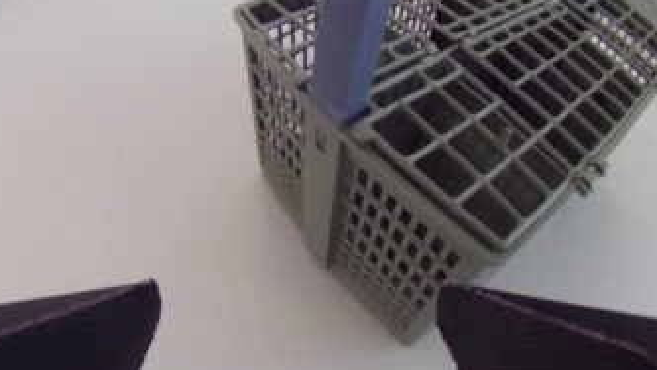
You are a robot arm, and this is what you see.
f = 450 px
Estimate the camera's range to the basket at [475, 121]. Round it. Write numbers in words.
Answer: fifteen centimetres
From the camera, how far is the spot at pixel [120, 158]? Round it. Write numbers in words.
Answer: twenty-eight centimetres
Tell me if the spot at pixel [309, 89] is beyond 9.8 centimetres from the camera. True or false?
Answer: true
